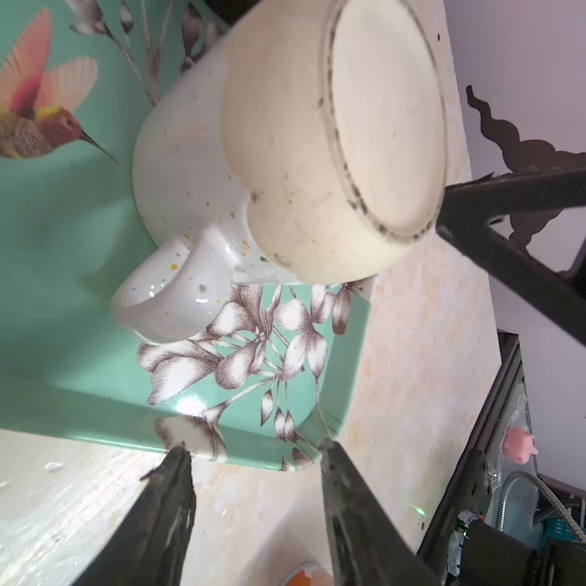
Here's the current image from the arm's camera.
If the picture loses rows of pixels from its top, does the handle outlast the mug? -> yes
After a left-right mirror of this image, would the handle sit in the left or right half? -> right
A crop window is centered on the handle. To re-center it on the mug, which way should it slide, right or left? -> right
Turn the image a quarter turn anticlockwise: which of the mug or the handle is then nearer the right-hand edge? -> the handle
